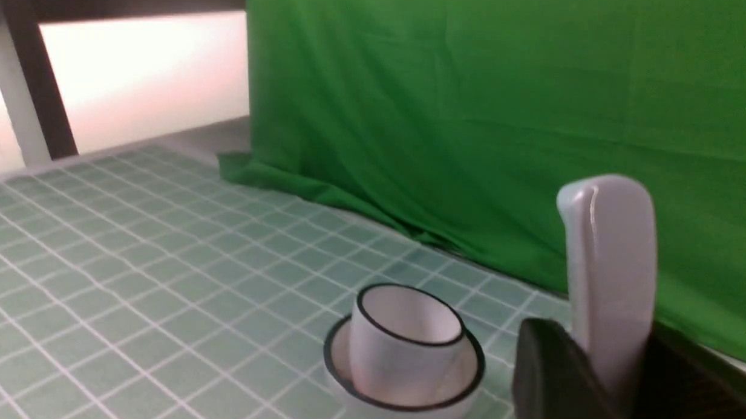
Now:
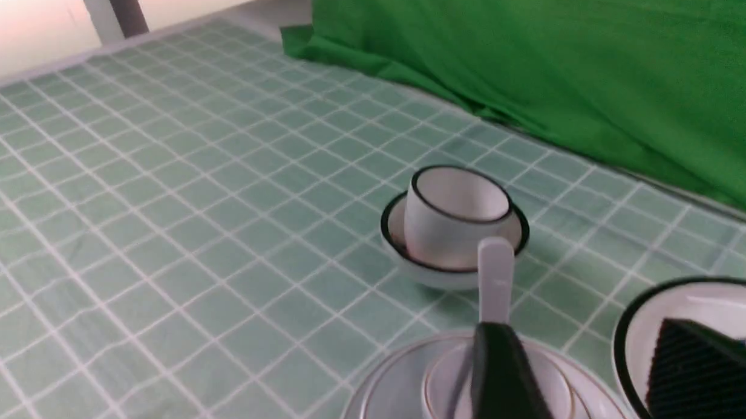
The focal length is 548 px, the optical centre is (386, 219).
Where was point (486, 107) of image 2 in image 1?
[425, 232]
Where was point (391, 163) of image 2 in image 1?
[331, 288]
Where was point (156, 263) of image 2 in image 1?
[54, 413]
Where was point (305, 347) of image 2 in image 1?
out of view
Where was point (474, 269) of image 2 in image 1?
[431, 406]
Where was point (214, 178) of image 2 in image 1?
[135, 307]
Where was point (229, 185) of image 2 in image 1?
[152, 314]
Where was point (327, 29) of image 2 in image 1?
[264, 155]
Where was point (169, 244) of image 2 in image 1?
[75, 385]
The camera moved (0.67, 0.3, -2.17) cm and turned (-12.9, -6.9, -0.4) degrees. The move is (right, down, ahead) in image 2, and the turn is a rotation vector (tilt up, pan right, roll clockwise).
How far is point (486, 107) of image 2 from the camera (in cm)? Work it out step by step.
In image 1: (425, 232)
Lens distortion: small
Without the rotation = (425, 232) rotated by (12.9, 6.9, 0.4) degrees = (494, 107)
Parallax in x = 494 - 486 = 8 px, too small to triangulate
Estimated depth: about 63.4 cm
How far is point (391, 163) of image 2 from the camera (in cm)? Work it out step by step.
In image 1: (331, 288)
Lens distortion: small
Without the rotation = (331, 288) rotated by (12.9, 6.9, 0.4) degrees = (397, 164)
Parallax in x = 397 - 391 = 6 px, too small to triangulate
Estimated depth: about 56.9 cm
